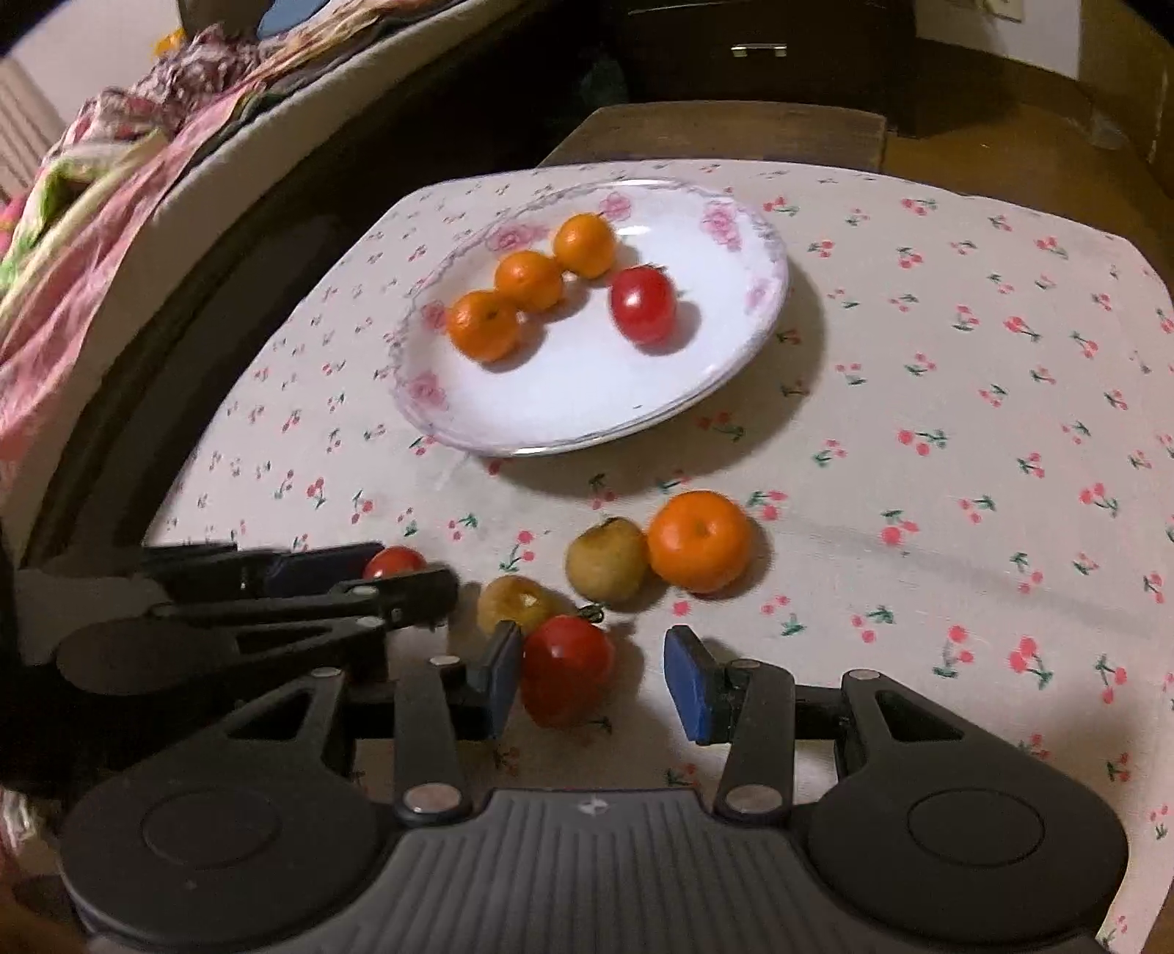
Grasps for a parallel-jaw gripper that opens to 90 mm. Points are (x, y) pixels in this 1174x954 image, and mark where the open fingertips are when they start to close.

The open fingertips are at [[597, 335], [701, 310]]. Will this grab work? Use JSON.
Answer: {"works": true}

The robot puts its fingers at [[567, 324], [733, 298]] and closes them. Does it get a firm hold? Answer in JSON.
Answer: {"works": true}

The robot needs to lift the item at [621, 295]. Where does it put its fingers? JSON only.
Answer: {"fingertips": [[593, 338], [704, 305]]}

